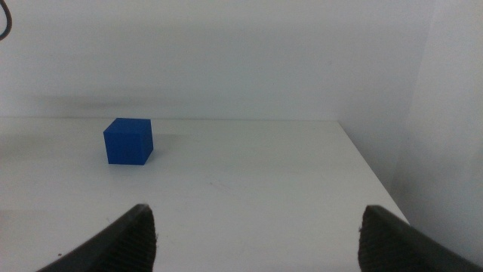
Point to a blue cube. If something is missing from the image, reply absent.

(129,141)

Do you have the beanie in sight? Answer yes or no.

no

